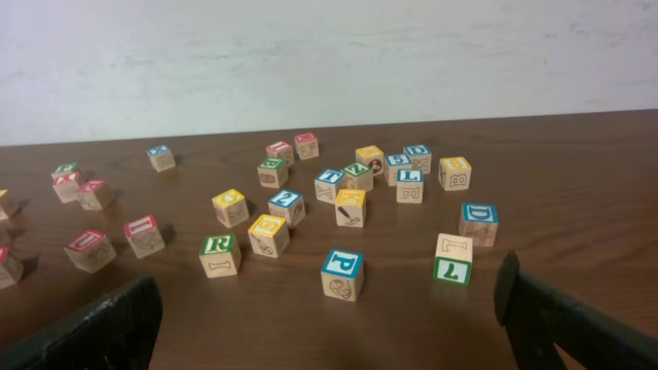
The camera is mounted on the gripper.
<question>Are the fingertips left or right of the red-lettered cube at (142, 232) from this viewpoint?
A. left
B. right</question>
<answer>B</answer>
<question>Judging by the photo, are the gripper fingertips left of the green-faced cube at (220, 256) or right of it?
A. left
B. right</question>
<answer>B</answer>
